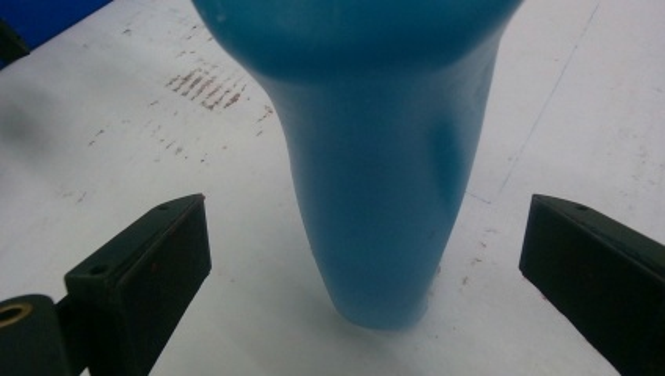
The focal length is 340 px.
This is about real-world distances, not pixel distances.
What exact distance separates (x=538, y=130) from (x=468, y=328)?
163 millimetres

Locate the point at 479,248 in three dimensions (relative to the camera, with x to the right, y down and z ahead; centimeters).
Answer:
(9.5, 3.9, 22.0)

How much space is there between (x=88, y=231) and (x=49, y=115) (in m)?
0.16

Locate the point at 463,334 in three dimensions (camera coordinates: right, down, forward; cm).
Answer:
(7.5, 8.4, 19.4)

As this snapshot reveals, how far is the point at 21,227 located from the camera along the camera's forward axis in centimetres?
27.0

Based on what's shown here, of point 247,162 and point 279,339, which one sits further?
point 247,162

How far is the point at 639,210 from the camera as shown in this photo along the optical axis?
221 millimetres

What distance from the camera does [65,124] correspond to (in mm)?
326

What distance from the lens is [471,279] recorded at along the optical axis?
210 millimetres

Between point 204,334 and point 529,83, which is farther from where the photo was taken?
point 529,83

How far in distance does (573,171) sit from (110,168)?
363mm

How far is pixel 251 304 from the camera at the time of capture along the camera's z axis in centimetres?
21.5

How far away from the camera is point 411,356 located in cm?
19.0

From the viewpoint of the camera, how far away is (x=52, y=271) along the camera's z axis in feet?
0.80

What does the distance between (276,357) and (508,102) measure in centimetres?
25.7

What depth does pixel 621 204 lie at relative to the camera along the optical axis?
0.738 feet

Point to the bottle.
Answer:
[377,180]
